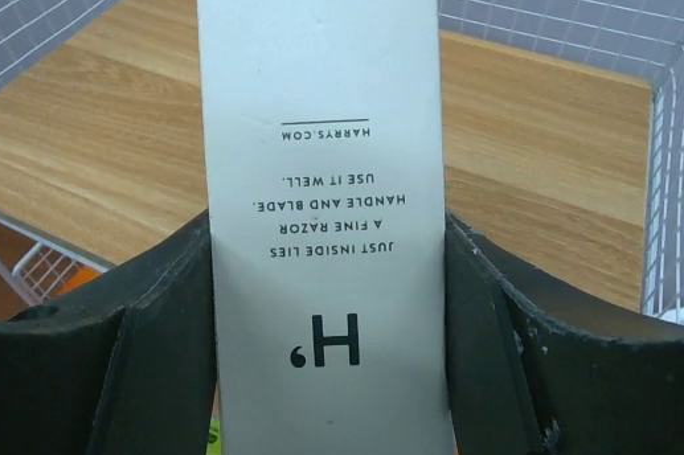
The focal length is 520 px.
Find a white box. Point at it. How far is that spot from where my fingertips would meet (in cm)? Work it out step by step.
Where the fingertips would meet: pixel (331, 216), depth ≈ 14.9 cm
White box: pixel (320, 45), depth ≈ 11.0 cm
Ahead = object depth - fingertip depth = 11.0 - 14.9 = -3.9 cm
Right of the fingertips ≈ -0.2 cm
Down from the fingertips ≈ -4.1 cm
Distance = √(ahead² + right² + down²) = √((-3.9)² + (-0.2)² + (-4.1)²) = 5.7 cm
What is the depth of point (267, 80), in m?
0.11
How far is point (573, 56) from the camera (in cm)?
26.5
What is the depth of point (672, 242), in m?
0.18
